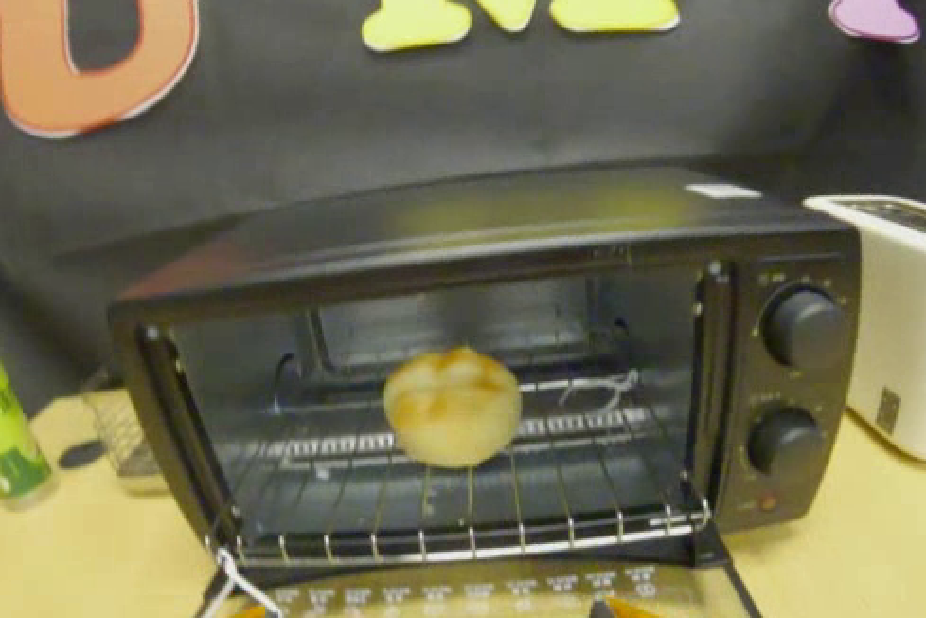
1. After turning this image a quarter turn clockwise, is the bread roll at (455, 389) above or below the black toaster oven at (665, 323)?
above
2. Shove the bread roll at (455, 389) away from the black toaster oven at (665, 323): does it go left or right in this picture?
left
